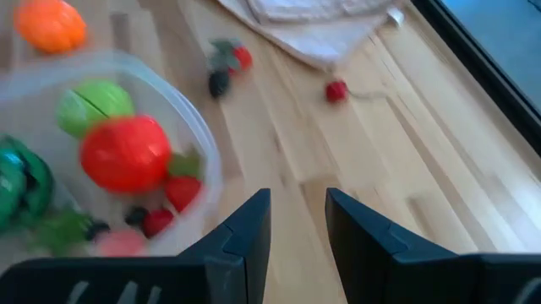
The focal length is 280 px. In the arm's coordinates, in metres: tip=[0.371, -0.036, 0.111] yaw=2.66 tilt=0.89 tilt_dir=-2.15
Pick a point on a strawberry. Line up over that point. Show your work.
Strawberry: pixel (183, 186)
Spot straight below the gripper: (271, 252)
Error right in the picture ≈ -0.065 m
Error up in the picture ≈ 0.036 m
Picture right, in the arm's axes = (cos(yaw), sin(yaw)) = (cos(2.66), sin(2.66)) = (-0.886, 0.463)
Picture up, in the arm's axes = (-sin(yaw), cos(yaw)) = (-0.463, -0.886)
Move = error right × picture right + error up × picture up = -0.065 × (-0.886, 0.463) + 0.036 × (-0.463, -0.886) = (0.041, -0.062) m
New position = tip + move = (0.371, -0.036) + (0.041, -0.062) = (0.412, -0.098) m
Distance to move = √(0.041² + (-0.062)²) = 0.074 m
Lined up to begin with (within 0.02 m)? 0.074 ≥ 0.02, so no
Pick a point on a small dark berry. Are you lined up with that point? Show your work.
Small dark berry: pixel (100, 227)
Spot straight below the gripper: (271, 252)
Error right in the picture ≈ -0.118 m
Error up in the picture ≈ 0.010 m
Picture right, in the arm's axes = (cos(yaw), sin(yaw)) = (cos(2.66), sin(2.66)) = (-0.886, 0.463)
Picture up, in the arm's axes = (-sin(yaw), cos(yaw)) = (-0.463, -0.886)
Move = error right × picture right + error up × picture up = -0.118 × (-0.886, 0.463) + 0.010 × (-0.463, -0.886) = (0.100, -0.063) m
New position = tip + move = (0.371, -0.036) + (0.100, -0.063) = (0.471, -0.099) m
Distance to move = √(0.100² + (-0.063)²) = 0.118 m
Lined up (within 0.02 m)? 0.118 ≥ 0.02, so no
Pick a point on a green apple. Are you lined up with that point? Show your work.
Green apple: pixel (96, 101)
Spot straight below the gripper: (271, 252)
Error right in the picture ≈ -0.133 m
Error up in the picture ≈ 0.090 m
Picture right, in the arm's axes = (cos(yaw), sin(yaw)) = (cos(2.66), sin(2.66)) = (-0.886, 0.463)
Picture up, in the arm's axes = (-sin(yaw), cos(yaw)) = (-0.463, -0.886)
Move = error right × picture right + error up × picture up = -0.133 × (-0.886, 0.463) + 0.090 × (-0.463, -0.886) = (0.076, -0.141) m
New position = tip + move = (0.371, -0.036) + (0.076, -0.141) = (0.447, -0.177) m
Distance to move = √(0.076² + (-0.141)²) = 0.160 m
Lined up (within 0.02 m)? 0.160 ≥ 0.02, so no
